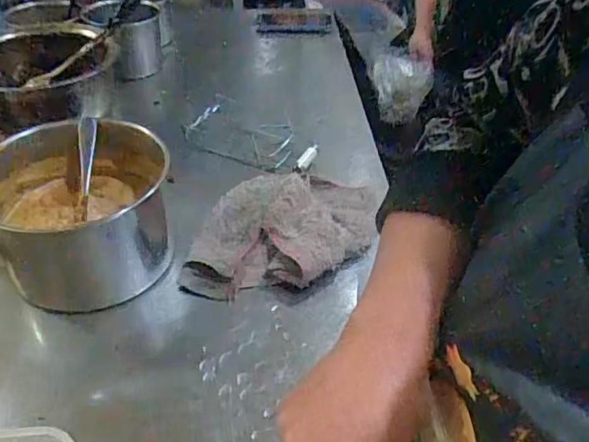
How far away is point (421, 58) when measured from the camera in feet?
5.290

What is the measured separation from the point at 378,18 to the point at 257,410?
2029mm

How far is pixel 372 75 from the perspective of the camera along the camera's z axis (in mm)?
1594

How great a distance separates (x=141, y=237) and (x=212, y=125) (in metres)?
0.266

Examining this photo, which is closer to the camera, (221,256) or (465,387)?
(465,387)

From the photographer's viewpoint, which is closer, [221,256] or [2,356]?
[2,356]

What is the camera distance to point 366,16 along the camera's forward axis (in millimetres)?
2197

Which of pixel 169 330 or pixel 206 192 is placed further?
pixel 206 192

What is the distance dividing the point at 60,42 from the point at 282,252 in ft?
1.665

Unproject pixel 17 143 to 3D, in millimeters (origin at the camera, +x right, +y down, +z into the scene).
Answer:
(-301, -84, 587)

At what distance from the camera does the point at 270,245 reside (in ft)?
1.962

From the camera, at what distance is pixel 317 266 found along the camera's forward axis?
57.9 cm

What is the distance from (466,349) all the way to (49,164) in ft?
1.708

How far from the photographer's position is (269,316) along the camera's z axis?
21.84 inches

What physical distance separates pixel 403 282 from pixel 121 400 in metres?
0.297

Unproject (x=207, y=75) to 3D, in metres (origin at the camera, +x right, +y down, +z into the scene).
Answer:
(-0.188, -0.315, 1.183)

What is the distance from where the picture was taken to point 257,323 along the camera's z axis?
0.549 metres

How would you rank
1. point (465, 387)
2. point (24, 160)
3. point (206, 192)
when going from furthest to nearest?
point (206, 192)
point (24, 160)
point (465, 387)

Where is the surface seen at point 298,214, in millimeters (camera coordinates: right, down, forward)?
(4, -7, 613)

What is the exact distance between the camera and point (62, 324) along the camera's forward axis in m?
0.538

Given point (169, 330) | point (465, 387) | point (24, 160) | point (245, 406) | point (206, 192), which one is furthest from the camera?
point (206, 192)

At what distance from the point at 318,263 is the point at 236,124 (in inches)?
13.26

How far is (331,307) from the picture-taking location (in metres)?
0.570
